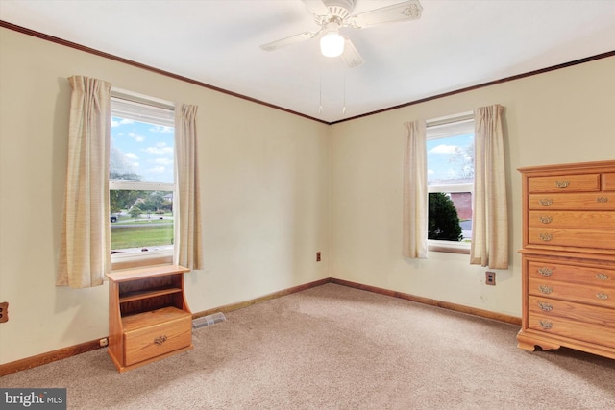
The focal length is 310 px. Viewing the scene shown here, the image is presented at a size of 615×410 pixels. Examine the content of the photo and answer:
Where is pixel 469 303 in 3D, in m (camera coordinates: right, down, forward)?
(1.66, 1.01, 3.15)

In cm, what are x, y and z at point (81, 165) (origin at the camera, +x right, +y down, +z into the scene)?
(-164, -29, 224)

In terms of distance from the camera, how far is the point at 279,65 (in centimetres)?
266

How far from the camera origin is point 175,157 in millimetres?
2846

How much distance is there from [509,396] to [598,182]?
1517 millimetres

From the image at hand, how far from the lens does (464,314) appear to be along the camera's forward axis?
10.3 ft

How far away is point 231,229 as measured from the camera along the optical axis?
328 cm

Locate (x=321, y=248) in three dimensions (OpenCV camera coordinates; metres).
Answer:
(0.20, 0.61, 4.32)

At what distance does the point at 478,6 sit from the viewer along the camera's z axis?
1850 millimetres

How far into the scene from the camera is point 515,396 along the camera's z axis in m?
1.82

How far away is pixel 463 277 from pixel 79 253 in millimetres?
3427

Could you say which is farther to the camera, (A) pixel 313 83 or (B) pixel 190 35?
(A) pixel 313 83

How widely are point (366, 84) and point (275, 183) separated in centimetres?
151

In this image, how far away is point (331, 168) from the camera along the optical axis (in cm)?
443

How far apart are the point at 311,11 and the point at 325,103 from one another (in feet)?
6.22

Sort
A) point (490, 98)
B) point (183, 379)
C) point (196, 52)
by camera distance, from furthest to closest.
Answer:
point (490, 98) → point (196, 52) → point (183, 379)

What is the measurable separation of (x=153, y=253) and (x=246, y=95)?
1881mm

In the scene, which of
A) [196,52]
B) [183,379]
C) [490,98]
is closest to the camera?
[183,379]

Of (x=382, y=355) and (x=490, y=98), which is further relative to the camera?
(x=490, y=98)

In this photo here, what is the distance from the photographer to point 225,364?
7.17 feet

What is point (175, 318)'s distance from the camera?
92.0 inches

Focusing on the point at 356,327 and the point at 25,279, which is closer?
the point at 25,279

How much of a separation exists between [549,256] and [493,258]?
0.60 m
